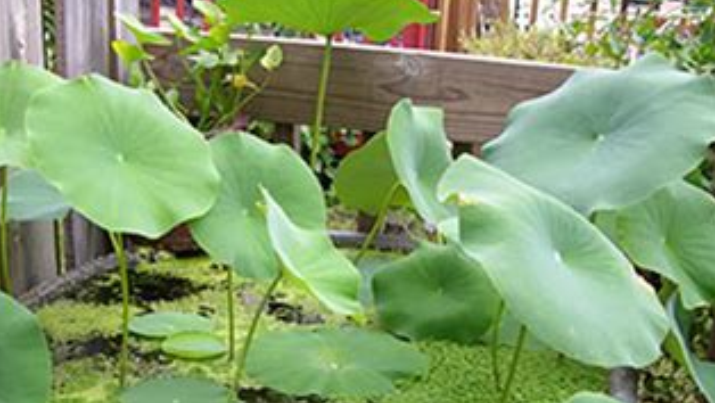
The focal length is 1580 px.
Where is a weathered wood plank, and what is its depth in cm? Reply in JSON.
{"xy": [397, 80], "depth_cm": 263.3}
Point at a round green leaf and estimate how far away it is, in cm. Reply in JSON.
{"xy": [611, 133], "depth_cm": 205.6}
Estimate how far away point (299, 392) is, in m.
2.13
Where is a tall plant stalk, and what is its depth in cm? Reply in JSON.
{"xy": [126, 303], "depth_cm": 215.7}
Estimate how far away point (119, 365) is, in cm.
224.7
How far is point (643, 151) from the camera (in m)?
1.99
